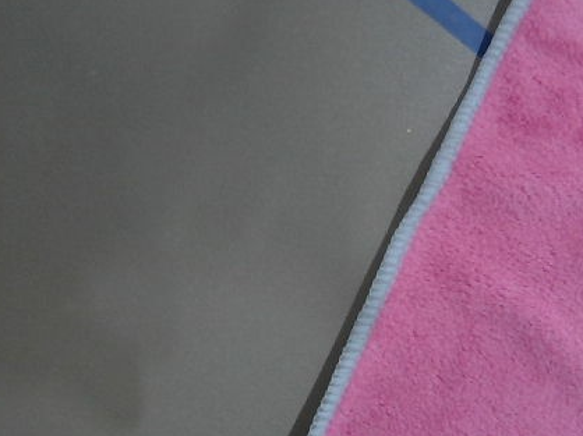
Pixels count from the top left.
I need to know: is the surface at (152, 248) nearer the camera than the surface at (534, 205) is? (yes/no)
yes
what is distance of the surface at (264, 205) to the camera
8.1 inches
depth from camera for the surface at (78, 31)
7.4 inches
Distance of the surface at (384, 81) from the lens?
8.5 inches
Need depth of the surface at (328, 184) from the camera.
8.3 inches
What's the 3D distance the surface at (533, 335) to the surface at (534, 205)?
1.9 inches
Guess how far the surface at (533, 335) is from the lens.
9.2 inches
